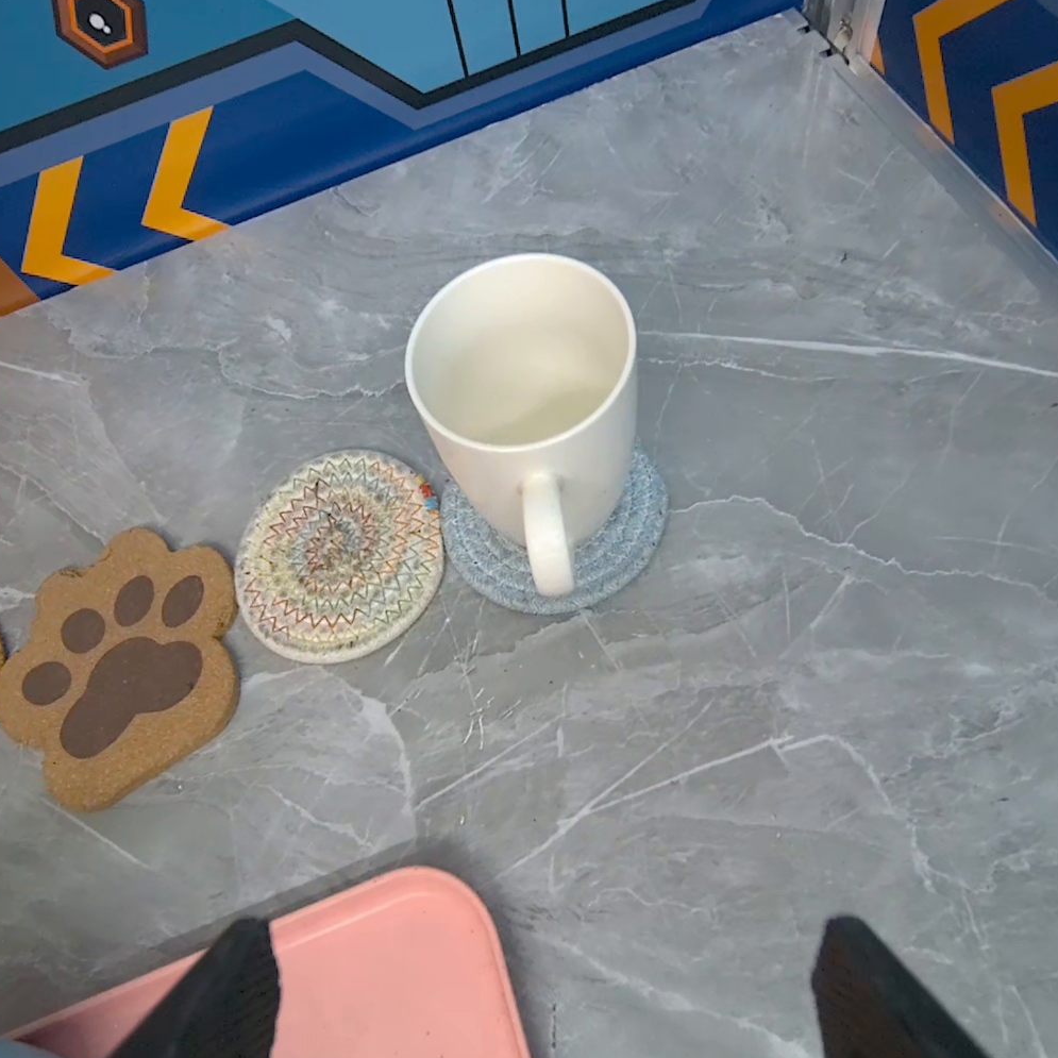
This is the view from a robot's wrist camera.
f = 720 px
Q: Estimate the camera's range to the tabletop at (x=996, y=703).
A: 0.283 m
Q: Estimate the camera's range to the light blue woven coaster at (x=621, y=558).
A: 0.324 m
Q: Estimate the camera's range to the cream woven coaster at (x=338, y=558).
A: 0.343 m
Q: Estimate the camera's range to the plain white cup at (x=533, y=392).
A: 0.307 m
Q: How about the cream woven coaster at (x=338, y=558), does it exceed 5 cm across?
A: Yes
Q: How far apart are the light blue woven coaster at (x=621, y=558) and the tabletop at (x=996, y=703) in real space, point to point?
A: 0.160 m
